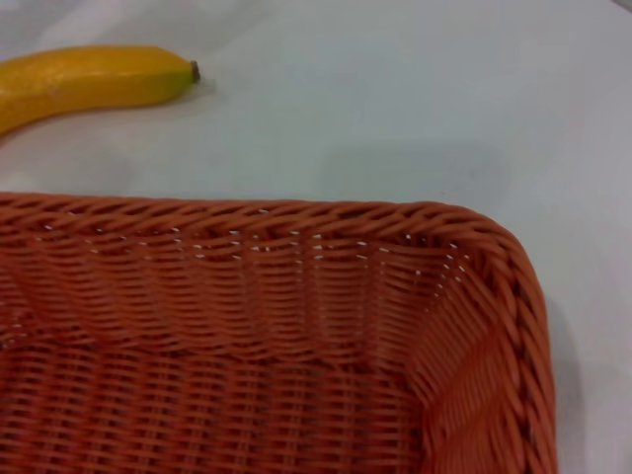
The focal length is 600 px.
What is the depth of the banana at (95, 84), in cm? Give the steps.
Physical size ≈ 3.7 cm
Edges: (88, 47), (100, 108)
Size in the image = √((100 - 88)² + (108 - 47)²) = 62 px
Depth = focal length × physical size / size in the image = 600 × 3.7 / 62 = 35.8 cm
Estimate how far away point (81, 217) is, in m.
0.237
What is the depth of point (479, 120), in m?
0.367
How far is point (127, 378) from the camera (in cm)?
29.4
